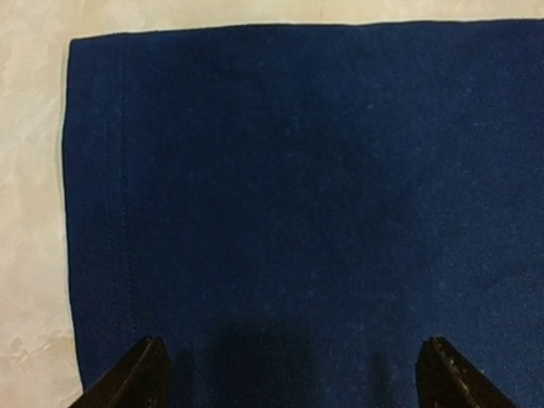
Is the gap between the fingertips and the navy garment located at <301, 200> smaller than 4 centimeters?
no
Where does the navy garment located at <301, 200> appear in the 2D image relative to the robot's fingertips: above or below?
above
